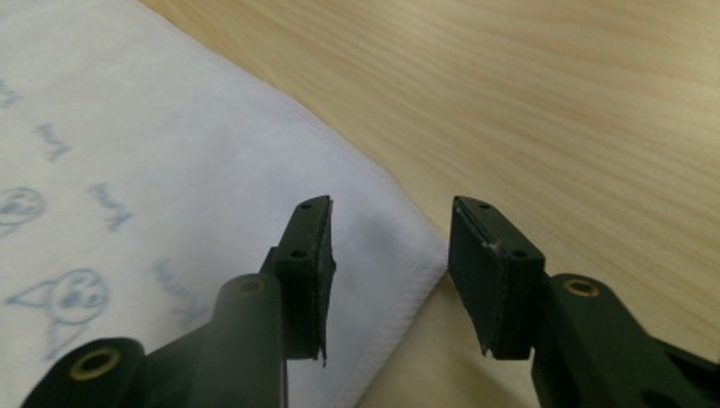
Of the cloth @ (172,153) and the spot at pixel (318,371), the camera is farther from the cloth @ (172,153).
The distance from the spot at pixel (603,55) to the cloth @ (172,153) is 20 cm.
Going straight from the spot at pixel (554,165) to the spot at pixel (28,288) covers 22 cm.
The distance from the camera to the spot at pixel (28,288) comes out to 15 cm.
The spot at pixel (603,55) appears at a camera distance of 16 cm.
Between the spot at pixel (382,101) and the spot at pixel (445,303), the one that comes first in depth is the spot at pixel (445,303).
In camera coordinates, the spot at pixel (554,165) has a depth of 14 cm.
